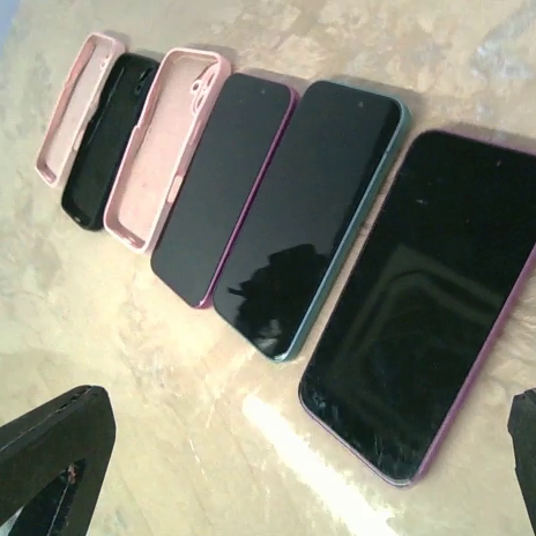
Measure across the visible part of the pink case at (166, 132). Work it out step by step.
Physical size ≈ 15.3 cm
Opposite edges: (120, 241), (202, 51)
Apparent size = sqrt((202 - 120)^2 + (241 - 51)^2) = 207 px
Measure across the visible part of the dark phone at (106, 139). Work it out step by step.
Physical size ≈ 15.5 cm
Opposite edges: (77, 223), (136, 55)
Apparent size = sqrt((136 - 77)^2 + (223 - 55)^2) = 178 px
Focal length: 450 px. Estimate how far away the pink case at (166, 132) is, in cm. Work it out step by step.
Depth = focal length * physical size / apparent size = 450 * 15.3 / 207 = 33.3 cm
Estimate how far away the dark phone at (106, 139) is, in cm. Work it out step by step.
Depth = focal length * physical size / apparent size = 450 * 15.5 / 178 = 39.2 cm
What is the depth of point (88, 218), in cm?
38.2
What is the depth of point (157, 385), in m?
0.298
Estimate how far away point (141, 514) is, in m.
0.284
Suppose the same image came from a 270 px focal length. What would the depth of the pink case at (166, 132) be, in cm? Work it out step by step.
Depth = focal length * physical size / apparent size = 270 * 15.3 / 207 = 20.0 cm
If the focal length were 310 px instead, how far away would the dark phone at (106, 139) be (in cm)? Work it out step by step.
Depth = focal length * physical size / apparent size = 310 * 15.5 / 178 = 27.0 cm
